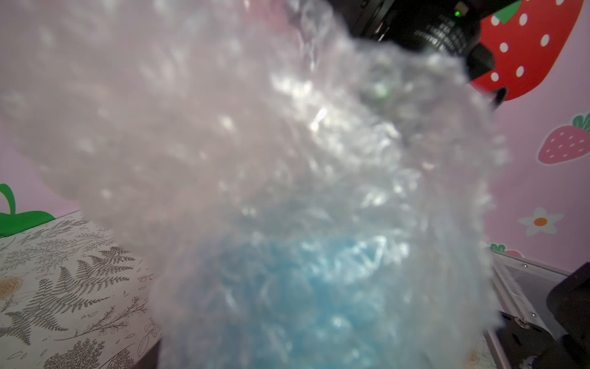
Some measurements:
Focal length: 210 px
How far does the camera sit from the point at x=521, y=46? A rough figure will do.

34 centimeters

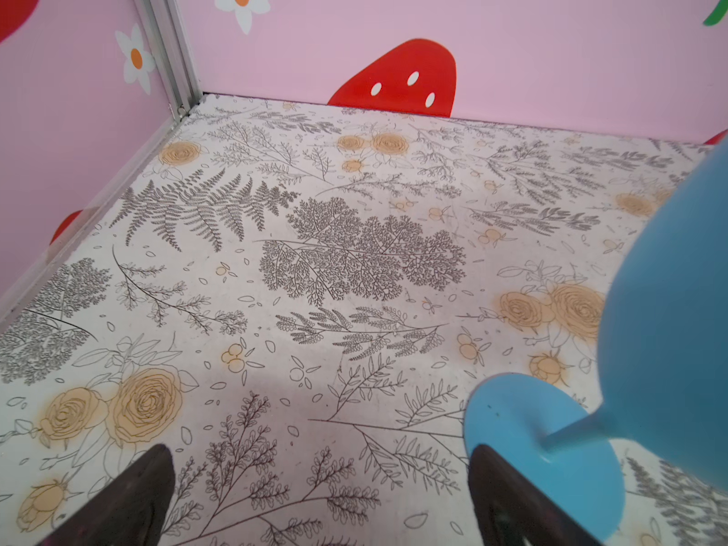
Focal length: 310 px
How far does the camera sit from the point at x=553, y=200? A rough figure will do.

28 centimeters

